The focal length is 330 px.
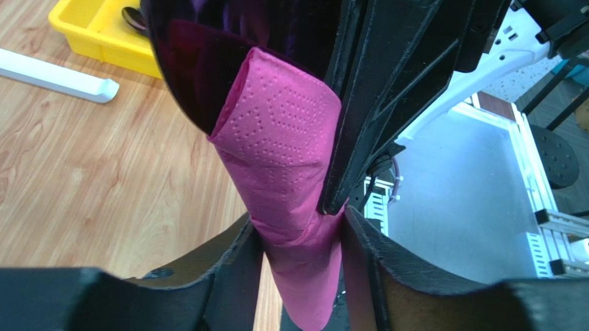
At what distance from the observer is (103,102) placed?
1.562ft

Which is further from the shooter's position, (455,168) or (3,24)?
(455,168)

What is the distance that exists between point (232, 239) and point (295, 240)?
0.03m

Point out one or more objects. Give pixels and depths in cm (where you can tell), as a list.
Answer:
- napkin roll [280,148]: 8.1 cm
- spoon bowl [228,36]

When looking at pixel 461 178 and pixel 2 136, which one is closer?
pixel 2 136

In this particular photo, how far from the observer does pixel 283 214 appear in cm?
10.3

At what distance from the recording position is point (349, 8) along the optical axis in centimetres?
9.4

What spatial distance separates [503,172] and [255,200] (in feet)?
2.58

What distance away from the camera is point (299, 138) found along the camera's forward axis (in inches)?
3.26

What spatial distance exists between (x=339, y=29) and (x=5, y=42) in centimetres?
58.9

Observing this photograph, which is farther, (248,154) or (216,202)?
(216,202)

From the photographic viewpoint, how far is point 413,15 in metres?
0.09

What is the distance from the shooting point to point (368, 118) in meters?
0.10

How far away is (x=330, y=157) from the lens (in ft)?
0.37

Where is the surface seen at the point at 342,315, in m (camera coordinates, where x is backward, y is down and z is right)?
(-0.445, 0.210, 0.068)

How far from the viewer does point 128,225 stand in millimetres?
415

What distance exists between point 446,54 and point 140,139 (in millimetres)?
452

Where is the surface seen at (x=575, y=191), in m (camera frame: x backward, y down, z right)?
(-2.169, 0.184, 1.958)
